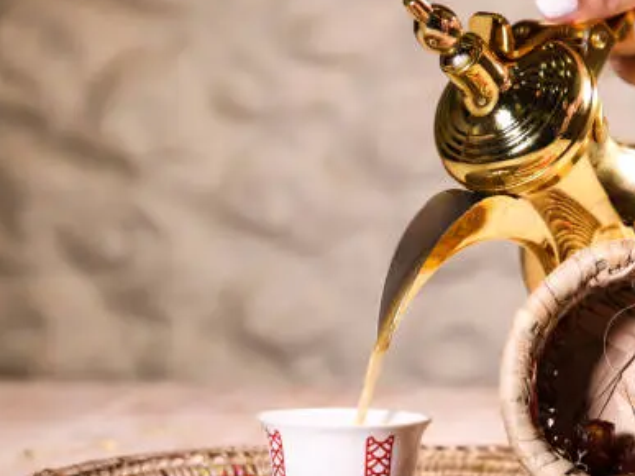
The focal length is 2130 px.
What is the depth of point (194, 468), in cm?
96.4
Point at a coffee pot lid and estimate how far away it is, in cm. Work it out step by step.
Position in the image: (520, 122)
Edges: (452, 174), (588, 71)
Apparent size = √((588 - 452)² + (174 - 71)²) = 171 px
Physical size ≈ 7.2 cm
Depth = focal length · physical size / apparent size = 2130 · 7.2 / 171 = 89.7 cm
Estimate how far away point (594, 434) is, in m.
0.852
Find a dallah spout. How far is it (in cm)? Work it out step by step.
Position in the image: (452, 238)
Edges: (384, 283), (532, 205)
Apparent size = √((532 - 384)² + (283 - 205)²) = 167 px
Physical size ≈ 7.0 cm
Depth = focal length · physical size / apparent size = 2130 · 7.0 / 167 = 89.3 cm
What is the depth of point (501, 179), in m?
0.902
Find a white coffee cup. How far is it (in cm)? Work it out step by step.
Position in the image: (342, 473)
Edges: (273, 470), (414, 475)
Apparent size = √((414 - 273)² + (475 - 470)²) = 141 px
Physical size ≈ 5.6 cm
Depth = focal length · physical size / apparent size = 2130 · 5.6 / 141 = 84.6 cm
